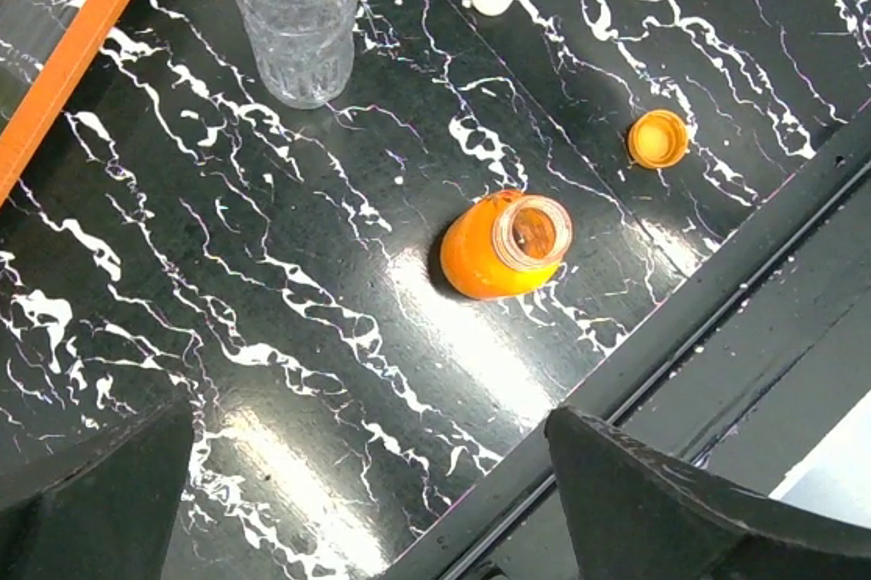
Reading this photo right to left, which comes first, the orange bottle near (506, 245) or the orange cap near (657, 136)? the orange cap
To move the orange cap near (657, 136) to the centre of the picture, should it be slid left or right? left
